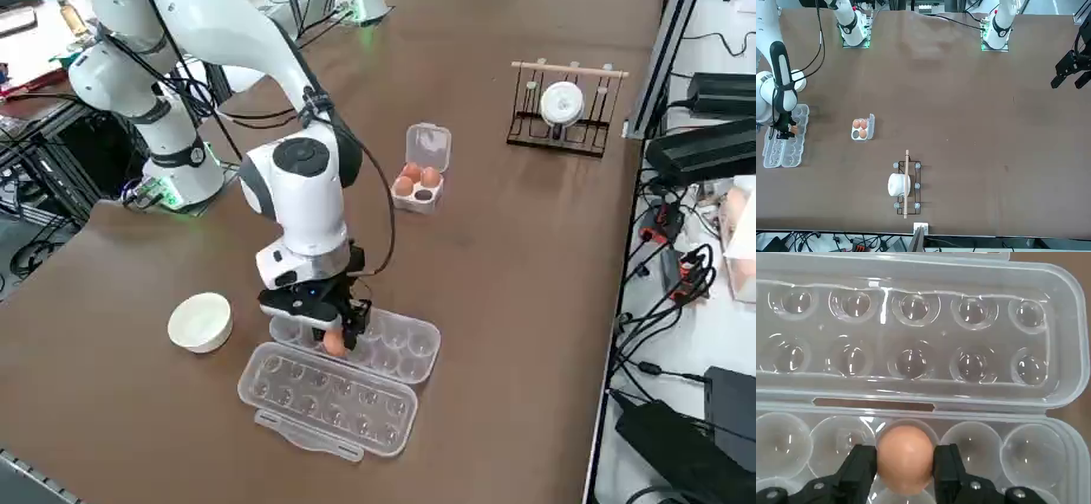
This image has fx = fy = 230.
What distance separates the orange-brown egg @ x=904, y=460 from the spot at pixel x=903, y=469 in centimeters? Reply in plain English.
The distance is about 0.5 centimetres.
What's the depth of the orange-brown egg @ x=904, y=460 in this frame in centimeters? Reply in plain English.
Close to 12.6 centimetres.
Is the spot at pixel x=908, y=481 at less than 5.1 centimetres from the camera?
no
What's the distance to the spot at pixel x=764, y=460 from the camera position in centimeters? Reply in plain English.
Roughly 16.8 centimetres.
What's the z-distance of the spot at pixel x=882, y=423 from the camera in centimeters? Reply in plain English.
Somewhere near 16.8 centimetres.
